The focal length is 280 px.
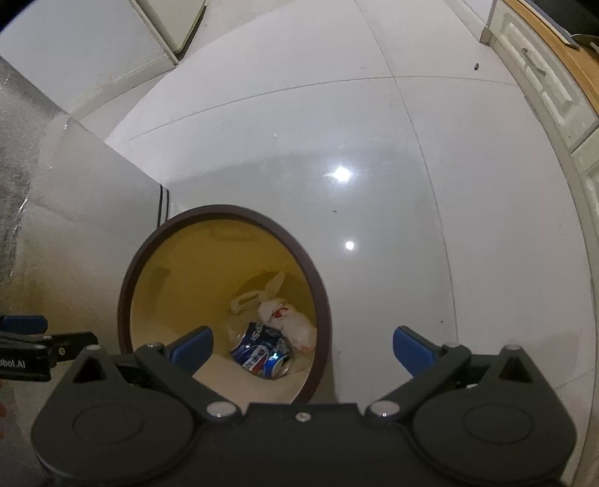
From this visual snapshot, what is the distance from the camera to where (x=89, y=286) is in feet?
1.167

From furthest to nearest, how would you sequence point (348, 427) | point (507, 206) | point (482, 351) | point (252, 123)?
point (252, 123) → point (507, 206) → point (482, 351) → point (348, 427)

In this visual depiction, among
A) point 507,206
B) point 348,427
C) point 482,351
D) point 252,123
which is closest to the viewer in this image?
point 348,427

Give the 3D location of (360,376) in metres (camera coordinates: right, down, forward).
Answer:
(0.098, 0.210, 0.473)

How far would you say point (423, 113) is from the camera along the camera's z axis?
55.5 cm

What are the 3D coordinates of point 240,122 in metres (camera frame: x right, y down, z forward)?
(-0.166, -0.349, 0.631)

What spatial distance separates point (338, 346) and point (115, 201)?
504 millimetres

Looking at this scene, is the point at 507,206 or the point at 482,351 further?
the point at 507,206

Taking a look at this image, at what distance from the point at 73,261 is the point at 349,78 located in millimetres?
729

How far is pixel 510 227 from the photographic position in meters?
0.473

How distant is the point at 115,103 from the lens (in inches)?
31.20

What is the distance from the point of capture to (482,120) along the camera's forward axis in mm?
528

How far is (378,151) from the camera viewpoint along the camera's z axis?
1.817ft

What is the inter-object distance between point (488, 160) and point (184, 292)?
665mm

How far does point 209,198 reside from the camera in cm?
59.9

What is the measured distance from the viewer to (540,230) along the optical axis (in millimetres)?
457

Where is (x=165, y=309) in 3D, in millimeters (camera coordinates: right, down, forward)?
(-198, 69, 354)

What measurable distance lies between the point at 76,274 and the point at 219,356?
0.963ft

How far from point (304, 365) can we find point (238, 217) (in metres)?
0.312

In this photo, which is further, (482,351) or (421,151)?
(421,151)

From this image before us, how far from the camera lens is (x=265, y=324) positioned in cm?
48.9

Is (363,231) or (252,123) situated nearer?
(363,231)

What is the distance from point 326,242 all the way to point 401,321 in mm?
203
